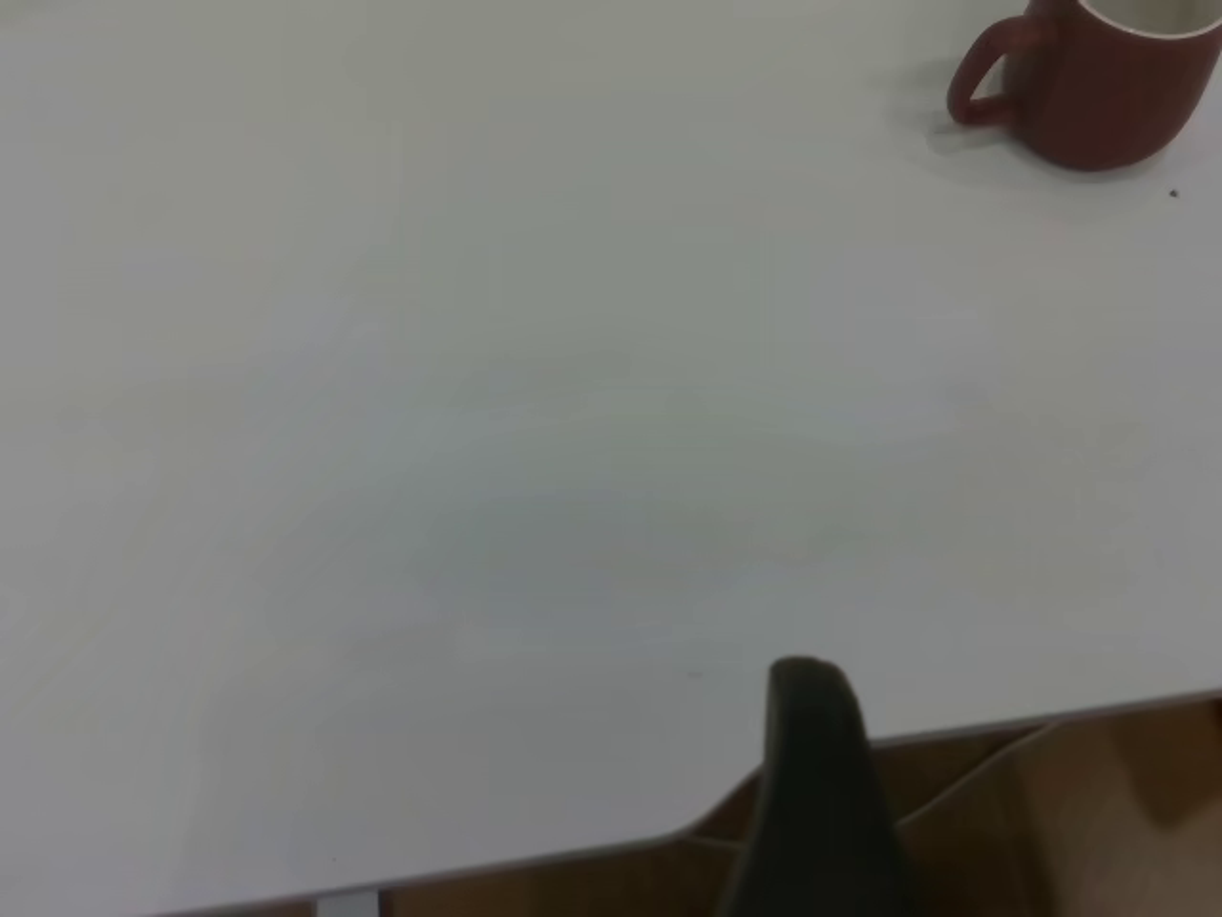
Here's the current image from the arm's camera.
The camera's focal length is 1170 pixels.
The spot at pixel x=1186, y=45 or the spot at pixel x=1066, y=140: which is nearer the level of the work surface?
the spot at pixel x=1066, y=140
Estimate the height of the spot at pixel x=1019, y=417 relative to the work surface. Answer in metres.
0.000 m
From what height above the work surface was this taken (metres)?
0.463 m
